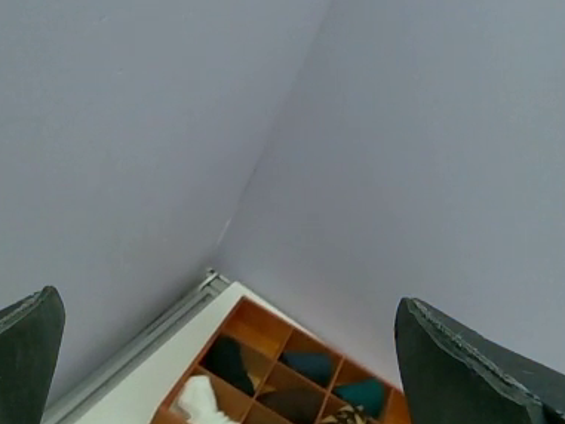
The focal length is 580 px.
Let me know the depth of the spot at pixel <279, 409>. 0.725 m
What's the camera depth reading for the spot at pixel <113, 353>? 0.745 m
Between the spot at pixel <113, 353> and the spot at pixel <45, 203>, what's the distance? 0.375 m
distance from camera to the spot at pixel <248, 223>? 0.916 m
